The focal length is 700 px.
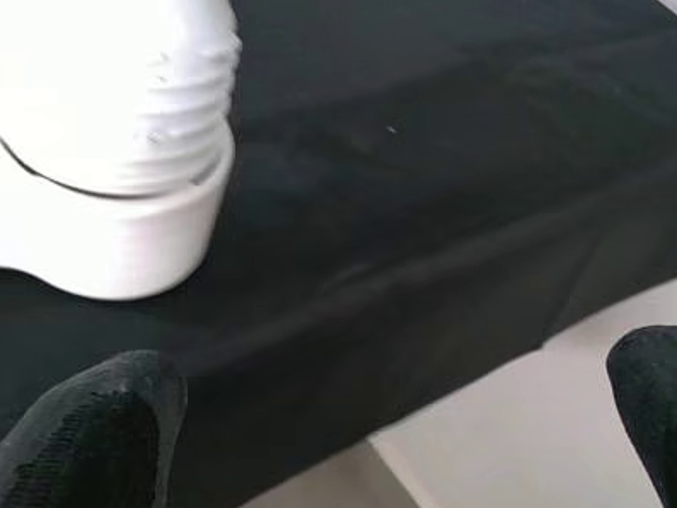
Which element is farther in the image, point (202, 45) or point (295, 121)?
point (295, 121)

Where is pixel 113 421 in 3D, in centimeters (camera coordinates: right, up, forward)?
(-2.5, -1.9, 7.6)

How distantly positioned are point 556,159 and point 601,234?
0.140 feet

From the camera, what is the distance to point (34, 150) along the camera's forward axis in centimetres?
17.2

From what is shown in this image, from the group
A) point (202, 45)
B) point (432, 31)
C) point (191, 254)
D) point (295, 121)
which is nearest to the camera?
point (202, 45)

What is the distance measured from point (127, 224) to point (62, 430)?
12.2cm

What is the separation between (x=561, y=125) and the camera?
1.206ft

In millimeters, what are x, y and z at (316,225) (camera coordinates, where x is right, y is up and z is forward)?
(-8, 10, 255)

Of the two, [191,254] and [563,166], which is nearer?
[191,254]

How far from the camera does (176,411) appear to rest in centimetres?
9.6

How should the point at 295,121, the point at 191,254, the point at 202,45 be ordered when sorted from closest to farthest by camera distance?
the point at 202,45 < the point at 191,254 < the point at 295,121

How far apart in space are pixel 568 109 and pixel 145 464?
34.9cm

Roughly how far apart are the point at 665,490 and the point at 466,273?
0.189 m

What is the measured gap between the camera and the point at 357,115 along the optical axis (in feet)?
1.024

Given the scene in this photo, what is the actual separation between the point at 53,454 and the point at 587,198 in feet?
1.006

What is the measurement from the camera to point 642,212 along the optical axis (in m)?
0.359

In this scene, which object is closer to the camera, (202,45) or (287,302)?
(202,45)

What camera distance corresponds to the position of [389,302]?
0.245 m

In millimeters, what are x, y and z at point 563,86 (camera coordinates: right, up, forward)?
(128, 95, 398)

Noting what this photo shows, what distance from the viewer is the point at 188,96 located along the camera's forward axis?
169 millimetres

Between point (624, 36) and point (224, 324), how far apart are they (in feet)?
1.254

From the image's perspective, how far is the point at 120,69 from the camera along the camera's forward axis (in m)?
0.161

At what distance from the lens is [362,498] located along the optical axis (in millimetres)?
900
